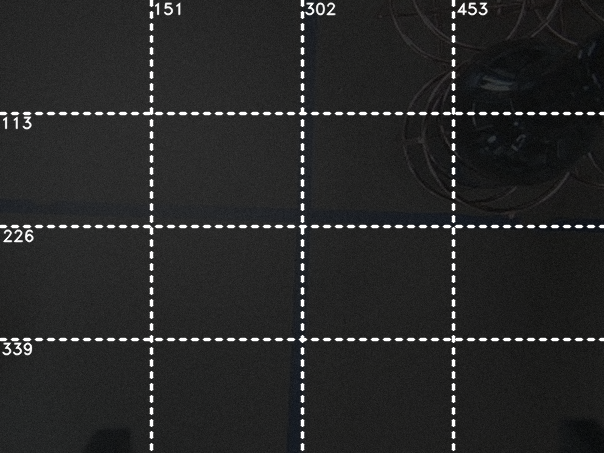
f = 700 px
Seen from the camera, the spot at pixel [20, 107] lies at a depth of 482 millimetres.
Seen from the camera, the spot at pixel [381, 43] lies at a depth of 482 millimetres.
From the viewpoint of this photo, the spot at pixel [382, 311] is 504 millimetres away.
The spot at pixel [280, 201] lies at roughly 493 millimetres from the camera.
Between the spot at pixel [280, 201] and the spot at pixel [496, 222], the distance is 154 millimetres.
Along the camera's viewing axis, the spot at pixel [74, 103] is 482 millimetres out.
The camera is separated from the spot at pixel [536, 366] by 511 millimetres.
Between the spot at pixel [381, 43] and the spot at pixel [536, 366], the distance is 256 millimetres.
